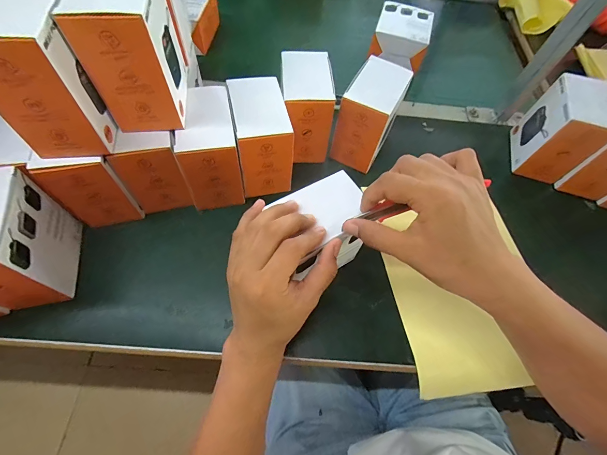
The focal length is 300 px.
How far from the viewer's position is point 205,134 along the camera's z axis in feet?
1.076

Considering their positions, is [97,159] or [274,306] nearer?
[274,306]

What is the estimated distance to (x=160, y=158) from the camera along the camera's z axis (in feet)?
1.050

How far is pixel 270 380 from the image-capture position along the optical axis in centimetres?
27.7

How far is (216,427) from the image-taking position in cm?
26.0

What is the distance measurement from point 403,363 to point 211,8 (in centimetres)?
65.6

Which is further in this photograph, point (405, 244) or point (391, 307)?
point (391, 307)

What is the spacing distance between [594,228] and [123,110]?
0.638 meters

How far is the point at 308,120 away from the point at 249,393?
1.025 ft

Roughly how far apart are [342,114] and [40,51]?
0.968ft

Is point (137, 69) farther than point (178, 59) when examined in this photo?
No

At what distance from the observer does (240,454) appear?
0.254 meters

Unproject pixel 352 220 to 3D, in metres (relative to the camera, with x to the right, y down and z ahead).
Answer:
(0.044, -0.006, 0.275)

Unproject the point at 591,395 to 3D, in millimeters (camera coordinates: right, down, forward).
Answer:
(219, 128, 232)

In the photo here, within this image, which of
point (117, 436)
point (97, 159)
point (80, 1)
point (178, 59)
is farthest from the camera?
point (117, 436)

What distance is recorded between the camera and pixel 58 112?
0.839 ft

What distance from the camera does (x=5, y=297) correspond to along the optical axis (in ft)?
0.989

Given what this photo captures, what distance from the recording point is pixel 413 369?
0.334 meters

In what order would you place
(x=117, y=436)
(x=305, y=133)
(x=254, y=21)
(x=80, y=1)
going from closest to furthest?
(x=80, y=1), (x=305, y=133), (x=254, y=21), (x=117, y=436)

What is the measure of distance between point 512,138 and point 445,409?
44.6 cm

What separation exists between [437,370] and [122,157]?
404mm

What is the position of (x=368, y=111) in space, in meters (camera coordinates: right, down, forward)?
(0.079, -0.141, 0.371)

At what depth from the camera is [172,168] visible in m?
0.335
